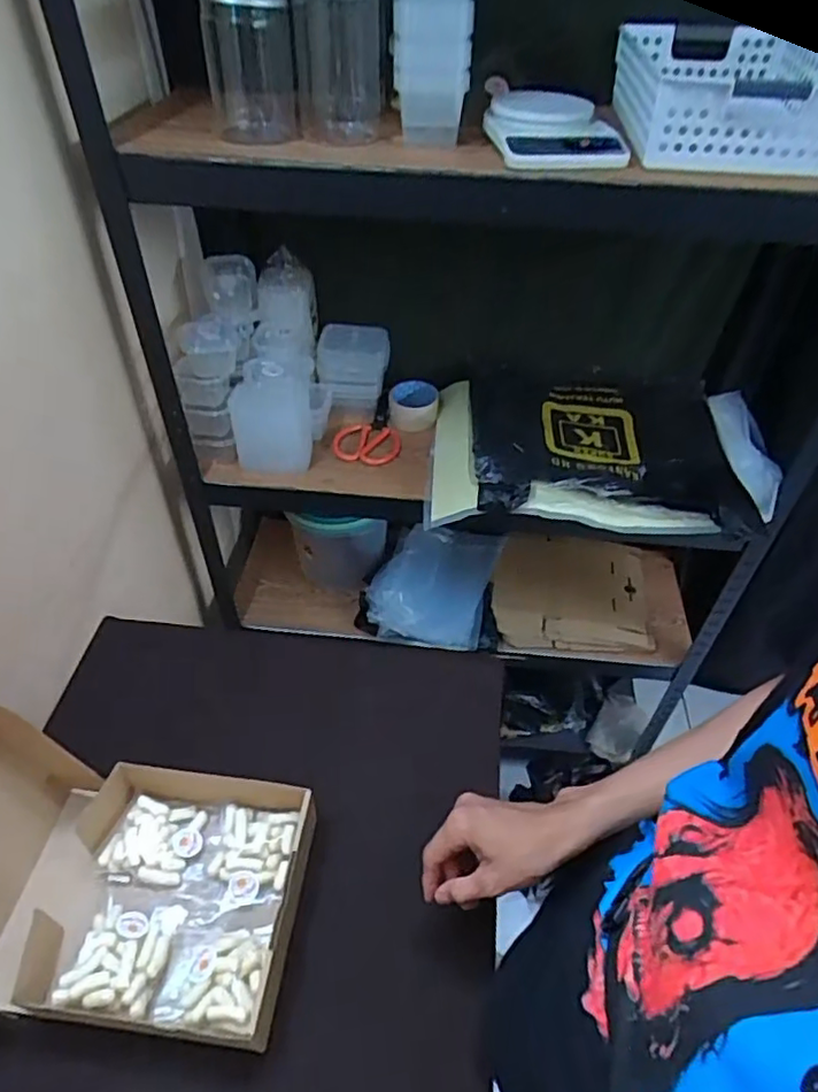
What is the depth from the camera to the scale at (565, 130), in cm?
72.1
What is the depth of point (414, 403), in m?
1.101
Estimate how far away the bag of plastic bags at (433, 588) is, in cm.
128.6
